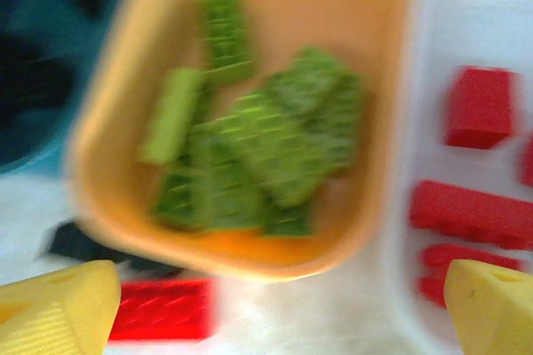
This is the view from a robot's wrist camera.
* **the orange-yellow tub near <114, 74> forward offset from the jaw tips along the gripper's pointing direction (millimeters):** 129
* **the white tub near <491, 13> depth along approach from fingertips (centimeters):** 18.9
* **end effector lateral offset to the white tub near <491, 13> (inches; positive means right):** 5.9
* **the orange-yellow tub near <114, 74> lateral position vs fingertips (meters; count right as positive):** -0.096
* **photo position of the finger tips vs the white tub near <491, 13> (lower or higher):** lower
